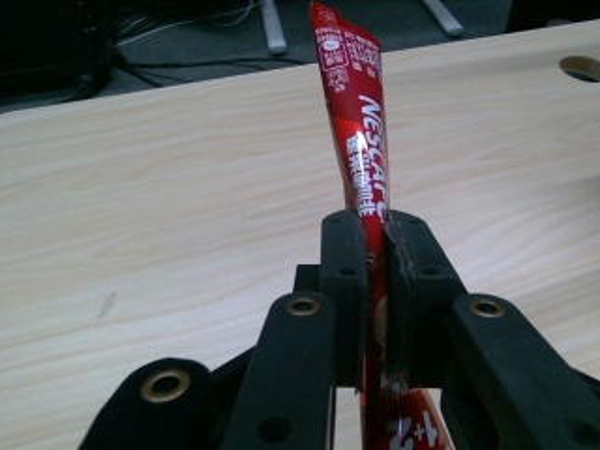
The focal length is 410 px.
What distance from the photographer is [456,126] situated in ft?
1.085

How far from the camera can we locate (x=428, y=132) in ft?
1.077

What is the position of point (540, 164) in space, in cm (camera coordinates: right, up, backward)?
(18.6, 4.7, -29.7)

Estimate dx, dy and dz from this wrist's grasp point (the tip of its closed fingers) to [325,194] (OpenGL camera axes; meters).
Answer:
(-0.001, 0.030, -0.178)

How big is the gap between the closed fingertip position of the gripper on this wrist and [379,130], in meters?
0.036

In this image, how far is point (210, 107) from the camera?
0.364 m

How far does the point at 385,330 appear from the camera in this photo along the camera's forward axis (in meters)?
0.089

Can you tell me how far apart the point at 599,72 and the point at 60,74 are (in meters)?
1.700

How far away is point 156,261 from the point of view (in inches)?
10.38

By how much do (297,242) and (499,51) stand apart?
12.44 inches

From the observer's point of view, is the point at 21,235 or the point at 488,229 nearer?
the point at 488,229

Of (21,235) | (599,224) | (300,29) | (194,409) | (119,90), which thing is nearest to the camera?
(194,409)

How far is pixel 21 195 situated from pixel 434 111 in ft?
1.072

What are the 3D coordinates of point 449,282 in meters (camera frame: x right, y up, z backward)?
(0.029, -0.011, -0.076)

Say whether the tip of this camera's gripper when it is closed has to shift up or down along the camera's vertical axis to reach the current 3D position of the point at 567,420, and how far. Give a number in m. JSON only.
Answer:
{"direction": "down", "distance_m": 0.016}

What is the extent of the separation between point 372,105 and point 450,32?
6.021 ft

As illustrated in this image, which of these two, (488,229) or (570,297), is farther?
(488,229)

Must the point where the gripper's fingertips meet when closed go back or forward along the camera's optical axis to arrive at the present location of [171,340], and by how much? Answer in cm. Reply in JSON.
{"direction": "forward", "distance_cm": 11.7}

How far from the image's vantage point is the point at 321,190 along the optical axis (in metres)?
0.294

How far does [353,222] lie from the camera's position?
0.101 meters

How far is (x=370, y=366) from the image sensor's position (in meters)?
0.088

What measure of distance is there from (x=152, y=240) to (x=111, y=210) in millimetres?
44

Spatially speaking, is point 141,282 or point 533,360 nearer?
point 533,360

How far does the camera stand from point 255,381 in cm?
5.6

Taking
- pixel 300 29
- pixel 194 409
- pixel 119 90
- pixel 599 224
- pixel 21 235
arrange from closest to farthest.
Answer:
pixel 194 409 < pixel 599 224 < pixel 21 235 < pixel 119 90 < pixel 300 29

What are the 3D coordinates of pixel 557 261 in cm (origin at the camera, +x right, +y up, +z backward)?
(16.3, -2.3, -24.2)

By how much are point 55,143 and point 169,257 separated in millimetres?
164
